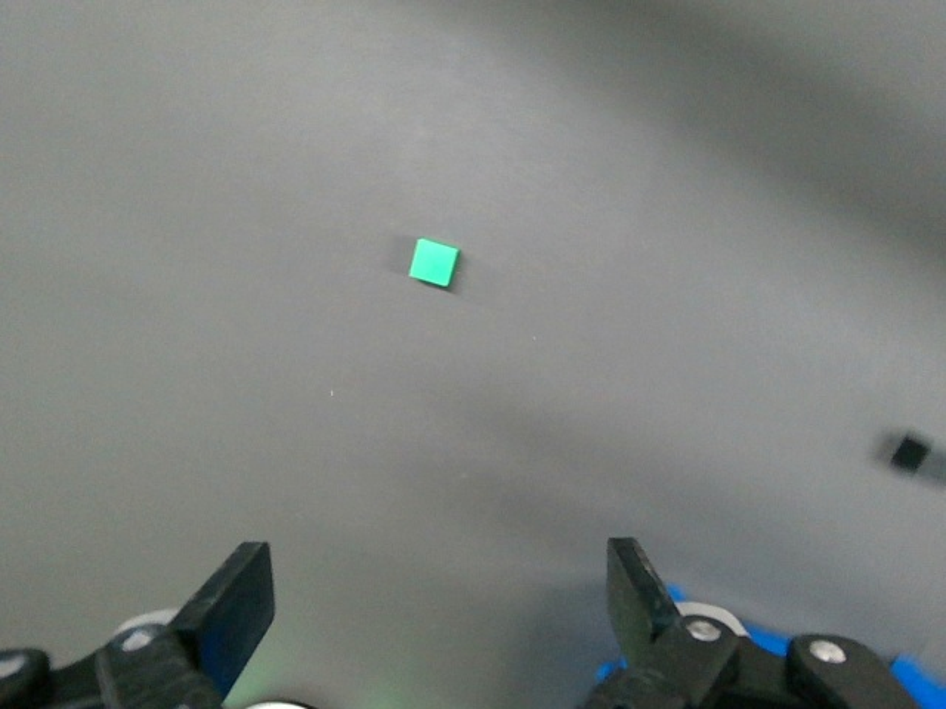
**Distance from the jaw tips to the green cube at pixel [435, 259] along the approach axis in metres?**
0.390

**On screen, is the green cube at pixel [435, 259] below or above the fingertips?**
above

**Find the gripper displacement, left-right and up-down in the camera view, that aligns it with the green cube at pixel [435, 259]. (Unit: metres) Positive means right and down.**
[-0.030, -0.125]

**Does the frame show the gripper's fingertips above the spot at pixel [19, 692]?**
yes

